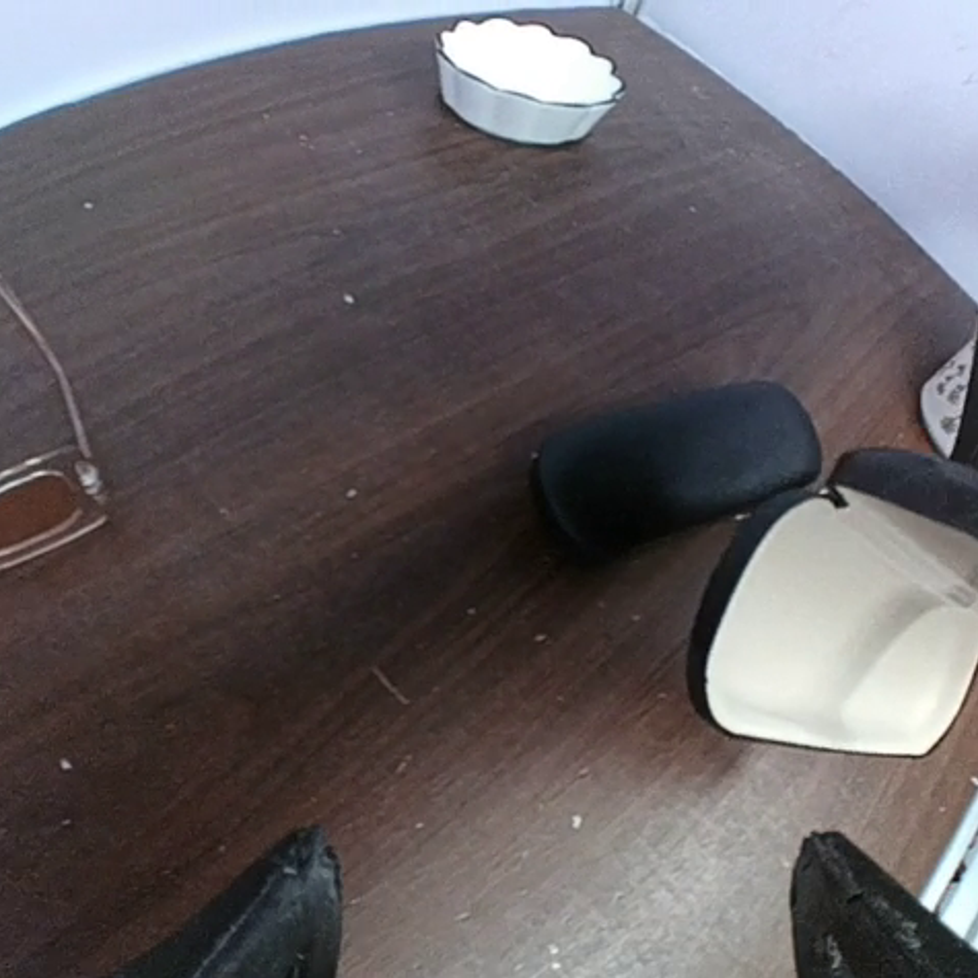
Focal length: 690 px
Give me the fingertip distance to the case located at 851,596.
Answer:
Around 11.4 centimetres
